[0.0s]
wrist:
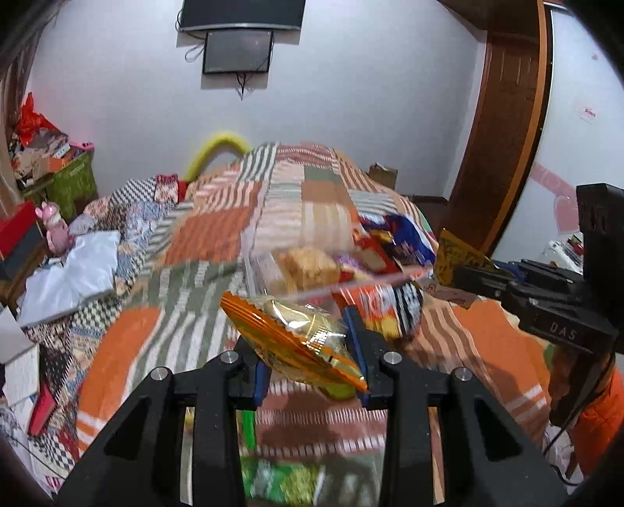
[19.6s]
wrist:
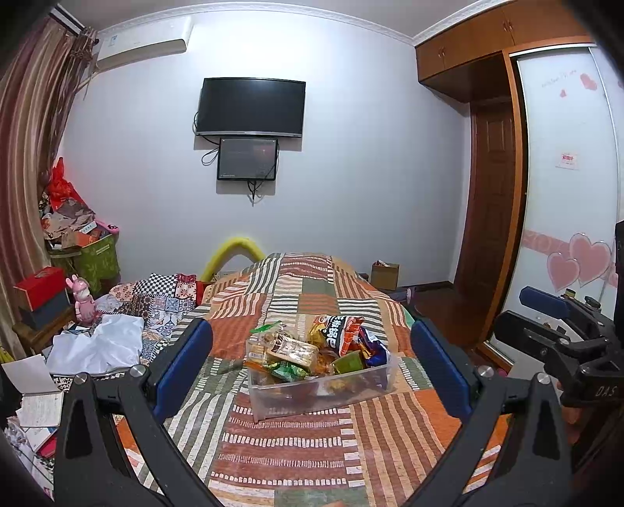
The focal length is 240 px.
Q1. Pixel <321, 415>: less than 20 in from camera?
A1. yes

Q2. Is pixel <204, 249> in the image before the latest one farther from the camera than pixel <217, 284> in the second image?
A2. no

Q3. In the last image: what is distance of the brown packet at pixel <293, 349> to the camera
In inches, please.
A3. 13.6 in

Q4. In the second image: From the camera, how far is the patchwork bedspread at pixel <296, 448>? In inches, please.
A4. 10.0 in

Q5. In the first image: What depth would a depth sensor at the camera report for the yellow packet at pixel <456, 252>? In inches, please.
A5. 5.9 in

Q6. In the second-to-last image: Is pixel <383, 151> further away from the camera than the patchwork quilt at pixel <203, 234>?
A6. yes

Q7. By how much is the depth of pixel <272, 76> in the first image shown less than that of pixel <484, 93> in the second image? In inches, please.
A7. 9.1 in

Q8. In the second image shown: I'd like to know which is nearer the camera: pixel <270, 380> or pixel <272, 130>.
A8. pixel <270, 380>

